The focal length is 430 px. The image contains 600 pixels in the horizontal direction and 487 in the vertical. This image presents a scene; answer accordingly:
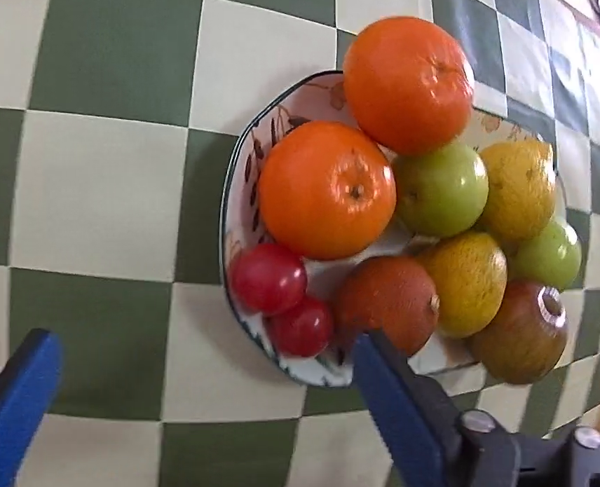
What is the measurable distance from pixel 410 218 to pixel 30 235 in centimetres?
18.3

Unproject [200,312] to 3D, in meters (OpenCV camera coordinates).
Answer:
(-0.048, 0.034, 0.205)

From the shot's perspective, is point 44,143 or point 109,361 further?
point 109,361

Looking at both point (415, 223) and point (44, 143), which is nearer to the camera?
point (44, 143)

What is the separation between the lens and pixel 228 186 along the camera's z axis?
0.578 feet

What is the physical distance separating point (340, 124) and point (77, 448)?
0.667 feet

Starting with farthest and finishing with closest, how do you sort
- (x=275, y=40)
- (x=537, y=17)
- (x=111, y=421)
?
(x=537, y=17) > (x=275, y=40) > (x=111, y=421)

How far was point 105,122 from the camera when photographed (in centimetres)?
17.9

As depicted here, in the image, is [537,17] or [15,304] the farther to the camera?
[537,17]

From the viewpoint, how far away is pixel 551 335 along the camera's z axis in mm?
220

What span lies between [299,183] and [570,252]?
210mm

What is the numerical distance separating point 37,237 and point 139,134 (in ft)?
0.224

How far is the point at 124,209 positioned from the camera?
0.609 feet

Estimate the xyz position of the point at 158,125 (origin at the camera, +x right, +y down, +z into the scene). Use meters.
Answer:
(-0.066, -0.056, 0.190)

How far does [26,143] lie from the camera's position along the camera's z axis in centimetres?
16.3

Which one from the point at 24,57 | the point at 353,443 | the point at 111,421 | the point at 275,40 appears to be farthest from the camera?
the point at 353,443

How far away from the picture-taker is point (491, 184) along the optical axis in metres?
0.225

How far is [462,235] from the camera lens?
218 millimetres

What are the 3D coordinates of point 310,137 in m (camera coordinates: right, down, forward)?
(0.005, -0.043, 0.172)

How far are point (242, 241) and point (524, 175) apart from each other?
0.160 m

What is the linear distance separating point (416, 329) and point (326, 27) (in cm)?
16.9

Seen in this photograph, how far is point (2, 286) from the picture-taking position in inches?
6.40

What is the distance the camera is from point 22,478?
16.9 centimetres
